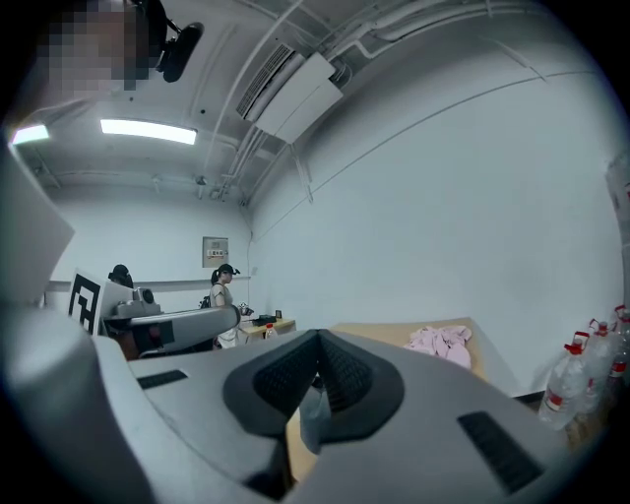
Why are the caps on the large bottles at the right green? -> They aren't green; the caps are red.
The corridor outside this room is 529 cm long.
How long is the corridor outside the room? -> 529 cm
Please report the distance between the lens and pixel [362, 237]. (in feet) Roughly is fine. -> Approximately 4 ft
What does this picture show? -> A wide-angle view past a gripper's dark jaws into a white-walled room with a cloth on a table, large bottles on the right and people in the background.
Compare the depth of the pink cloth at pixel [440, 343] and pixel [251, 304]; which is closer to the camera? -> The pink cloth at pixel [440, 343]
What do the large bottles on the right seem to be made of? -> Clear plastic
